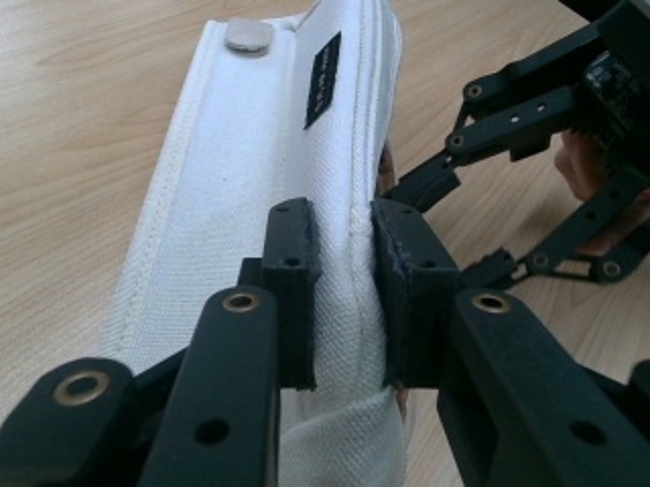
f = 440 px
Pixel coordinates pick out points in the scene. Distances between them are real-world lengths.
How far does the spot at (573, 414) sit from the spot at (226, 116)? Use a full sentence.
The Euclidean distance from the spot at (226, 116) to the spot at (573, 414) measures 204 mm.

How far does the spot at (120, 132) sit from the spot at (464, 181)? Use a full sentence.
The Euclidean distance from the spot at (464, 181) to the spot at (120, 132) measures 194 mm.

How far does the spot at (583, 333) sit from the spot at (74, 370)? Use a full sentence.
The Euclidean distance from the spot at (74, 370) to the spot at (583, 333) measures 245 mm.

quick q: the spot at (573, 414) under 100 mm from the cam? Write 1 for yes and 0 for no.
1

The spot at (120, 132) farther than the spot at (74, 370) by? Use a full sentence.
The front-to-back separation from the spot at (74, 370) back to the spot at (120, 132) is 151 mm.

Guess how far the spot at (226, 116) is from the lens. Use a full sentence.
Seen from the camera, the spot at (226, 116) lies at a depth of 220 mm.

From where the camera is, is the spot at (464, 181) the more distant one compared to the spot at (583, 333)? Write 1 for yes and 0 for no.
1

